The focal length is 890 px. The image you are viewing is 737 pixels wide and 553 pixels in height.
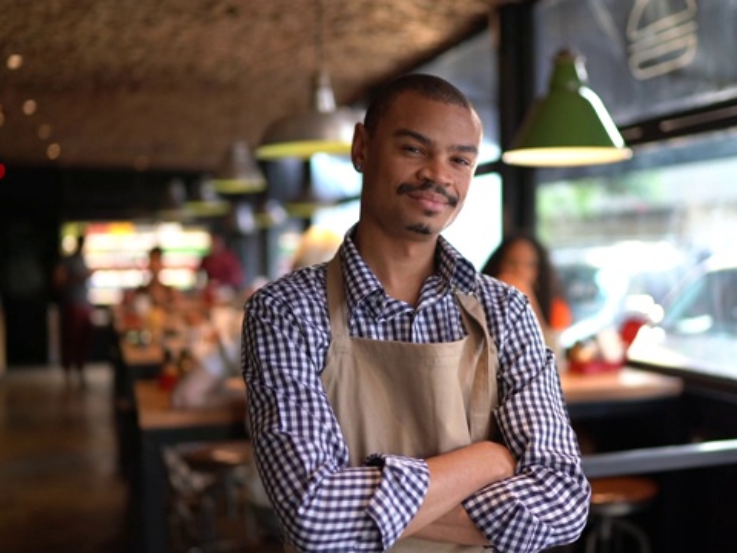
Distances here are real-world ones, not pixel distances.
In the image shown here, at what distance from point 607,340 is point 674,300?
356 millimetres

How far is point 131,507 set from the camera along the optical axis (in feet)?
15.5

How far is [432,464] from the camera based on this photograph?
4.23 ft

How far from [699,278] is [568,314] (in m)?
0.73

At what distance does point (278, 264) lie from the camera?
12279 mm

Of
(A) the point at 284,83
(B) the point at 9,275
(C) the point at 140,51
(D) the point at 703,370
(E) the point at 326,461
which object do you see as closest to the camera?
(E) the point at 326,461

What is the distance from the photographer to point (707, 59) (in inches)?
141

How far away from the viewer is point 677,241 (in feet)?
12.8

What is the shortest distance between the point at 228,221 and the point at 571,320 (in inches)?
253

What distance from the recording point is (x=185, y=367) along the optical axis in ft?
11.7

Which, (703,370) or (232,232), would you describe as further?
(232,232)

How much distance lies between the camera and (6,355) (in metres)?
11.6

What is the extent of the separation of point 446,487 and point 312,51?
4.75 m

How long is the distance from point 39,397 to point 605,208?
6.67 metres

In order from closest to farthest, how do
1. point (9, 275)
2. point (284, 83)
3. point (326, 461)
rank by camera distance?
point (326, 461) → point (284, 83) → point (9, 275)

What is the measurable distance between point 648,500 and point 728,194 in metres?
1.32

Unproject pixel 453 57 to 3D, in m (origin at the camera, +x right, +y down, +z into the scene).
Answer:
(0.55, -1.42, 5.78)

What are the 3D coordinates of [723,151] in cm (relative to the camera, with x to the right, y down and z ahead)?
(143, -50, 355)

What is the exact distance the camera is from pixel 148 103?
7.33m

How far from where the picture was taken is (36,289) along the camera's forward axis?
1187cm

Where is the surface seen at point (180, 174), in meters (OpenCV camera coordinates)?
(-2.57, -1.40, 12.23)

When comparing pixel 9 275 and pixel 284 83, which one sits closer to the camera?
pixel 284 83

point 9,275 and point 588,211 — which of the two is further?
point 9,275
